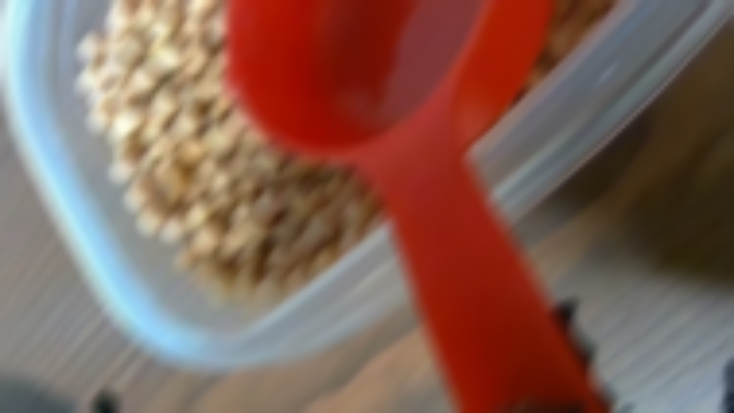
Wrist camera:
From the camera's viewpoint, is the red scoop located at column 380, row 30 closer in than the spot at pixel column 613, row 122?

no

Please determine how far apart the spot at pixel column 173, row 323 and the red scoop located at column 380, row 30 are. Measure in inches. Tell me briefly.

The distance is about 3.0 in.

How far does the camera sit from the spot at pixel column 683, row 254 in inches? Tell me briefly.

That's 5.5 in.

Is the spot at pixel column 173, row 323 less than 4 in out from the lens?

no

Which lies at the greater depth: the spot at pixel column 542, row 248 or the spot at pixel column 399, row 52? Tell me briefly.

The more distant is the spot at pixel column 542, row 248.

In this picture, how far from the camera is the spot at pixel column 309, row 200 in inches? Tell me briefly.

Approximately 5.4 in.

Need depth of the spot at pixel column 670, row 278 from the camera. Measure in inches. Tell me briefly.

About 5.6 in from the camera.

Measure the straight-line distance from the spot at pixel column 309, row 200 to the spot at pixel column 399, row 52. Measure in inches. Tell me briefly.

Approximately 1.5 in.

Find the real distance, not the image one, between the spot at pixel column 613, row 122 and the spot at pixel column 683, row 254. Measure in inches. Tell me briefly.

About 2.9 in.

